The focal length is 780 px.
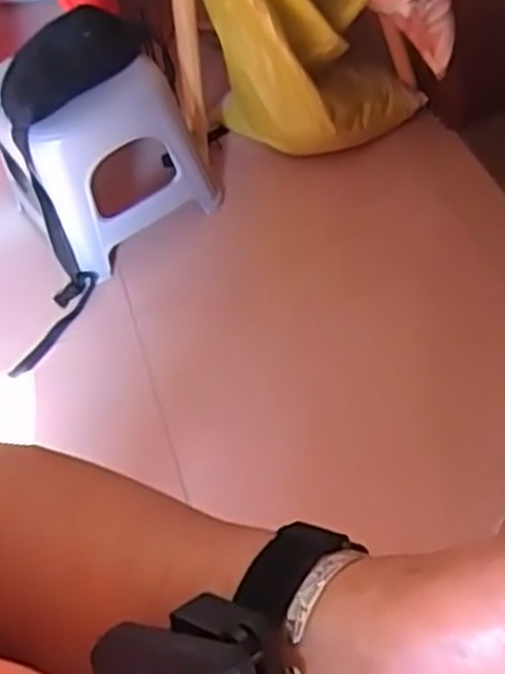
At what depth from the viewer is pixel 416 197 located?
4.610 ft

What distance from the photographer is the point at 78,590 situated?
0.949 feet

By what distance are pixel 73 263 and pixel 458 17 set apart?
796 mm

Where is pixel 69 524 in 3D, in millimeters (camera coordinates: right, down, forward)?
(-69, 69, 320)

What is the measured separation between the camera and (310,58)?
1.300m

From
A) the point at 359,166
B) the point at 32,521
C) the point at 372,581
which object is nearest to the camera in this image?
the point at 372,581

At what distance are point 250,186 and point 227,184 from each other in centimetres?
5.3

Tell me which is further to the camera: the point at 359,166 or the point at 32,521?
the point at 359,166

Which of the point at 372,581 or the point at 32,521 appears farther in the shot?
the point at 32,521

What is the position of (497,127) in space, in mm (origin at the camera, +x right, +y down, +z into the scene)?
(483, -415, 1467)

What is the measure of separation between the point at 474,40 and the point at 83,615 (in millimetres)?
1323

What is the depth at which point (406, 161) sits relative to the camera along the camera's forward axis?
1.455 meters

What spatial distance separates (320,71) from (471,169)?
1.178 feet

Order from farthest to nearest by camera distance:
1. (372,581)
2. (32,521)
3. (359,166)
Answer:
(359,166)
(32,521)
(372,581)

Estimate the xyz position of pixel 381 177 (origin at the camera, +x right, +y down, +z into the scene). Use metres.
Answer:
(0.246, -0.305, 1.447)

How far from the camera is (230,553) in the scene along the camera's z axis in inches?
11.05

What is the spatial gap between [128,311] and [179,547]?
1.087 meters

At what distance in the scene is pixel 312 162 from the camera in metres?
1.503

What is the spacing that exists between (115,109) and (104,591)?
42.06 inches

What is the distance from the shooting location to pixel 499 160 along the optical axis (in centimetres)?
143.9

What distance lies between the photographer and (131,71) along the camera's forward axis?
50.34 inches

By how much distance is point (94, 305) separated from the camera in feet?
4.568
